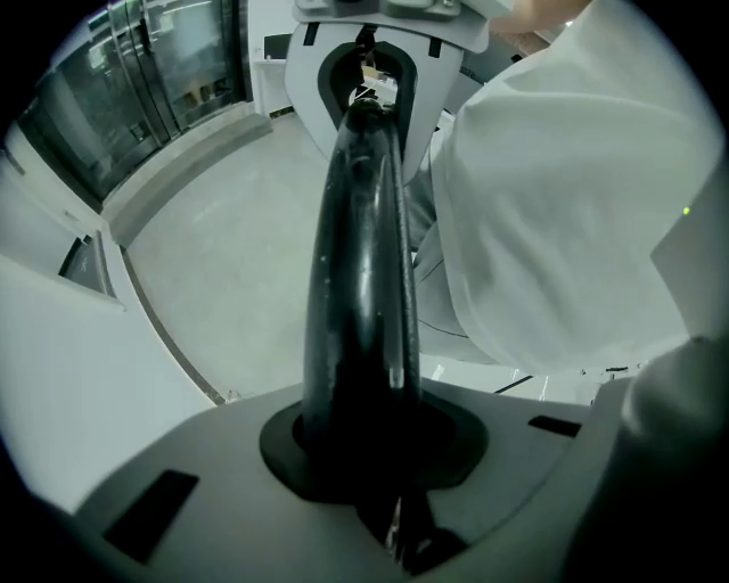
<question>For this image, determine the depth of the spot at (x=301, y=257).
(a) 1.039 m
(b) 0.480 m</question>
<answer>a</answer>
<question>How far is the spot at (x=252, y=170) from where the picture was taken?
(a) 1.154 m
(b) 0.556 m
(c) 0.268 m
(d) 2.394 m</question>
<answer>a</answer>
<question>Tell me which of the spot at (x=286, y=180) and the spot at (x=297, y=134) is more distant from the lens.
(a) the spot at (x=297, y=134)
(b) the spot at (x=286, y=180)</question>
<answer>a</answer>
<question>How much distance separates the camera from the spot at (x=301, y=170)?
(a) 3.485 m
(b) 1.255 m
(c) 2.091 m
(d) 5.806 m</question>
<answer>b</answer>
